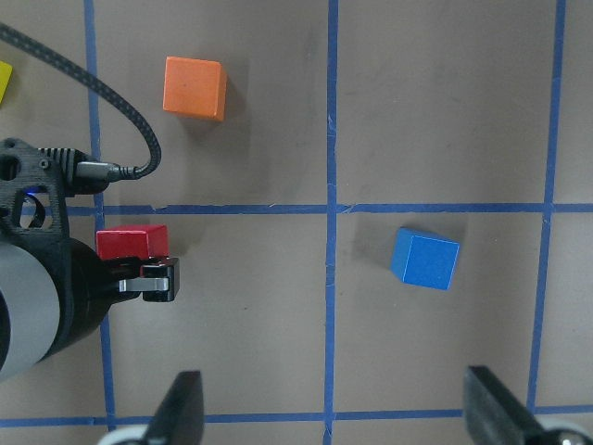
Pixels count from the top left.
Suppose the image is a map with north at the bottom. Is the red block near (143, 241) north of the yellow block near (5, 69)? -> Yes
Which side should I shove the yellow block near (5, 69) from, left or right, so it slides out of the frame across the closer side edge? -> Right
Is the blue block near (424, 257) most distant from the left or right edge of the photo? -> Left
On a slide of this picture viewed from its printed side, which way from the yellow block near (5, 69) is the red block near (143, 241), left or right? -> Right
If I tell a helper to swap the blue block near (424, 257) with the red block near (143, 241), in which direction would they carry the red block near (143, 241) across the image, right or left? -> Right
